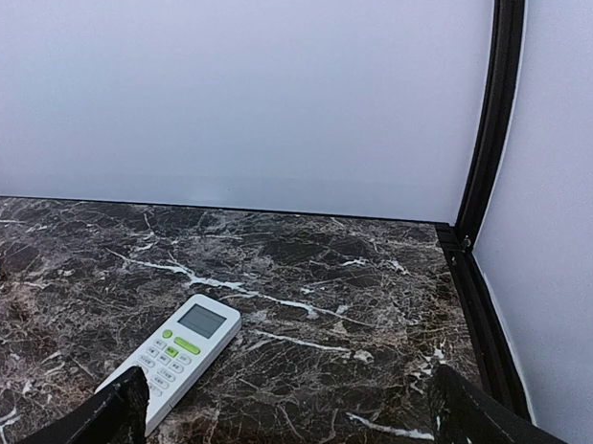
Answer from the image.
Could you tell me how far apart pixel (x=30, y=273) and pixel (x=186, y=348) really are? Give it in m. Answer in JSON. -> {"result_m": 0.273}
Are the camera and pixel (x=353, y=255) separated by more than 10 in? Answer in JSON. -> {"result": true}
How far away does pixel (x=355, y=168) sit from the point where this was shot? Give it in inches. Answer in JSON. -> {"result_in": 17.3}
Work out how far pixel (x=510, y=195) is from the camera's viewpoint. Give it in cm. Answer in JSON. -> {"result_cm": 35.5}
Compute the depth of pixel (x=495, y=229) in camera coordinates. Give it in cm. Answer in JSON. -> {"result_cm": 38.5}
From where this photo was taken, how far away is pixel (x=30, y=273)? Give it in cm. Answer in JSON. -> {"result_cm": 32.5}
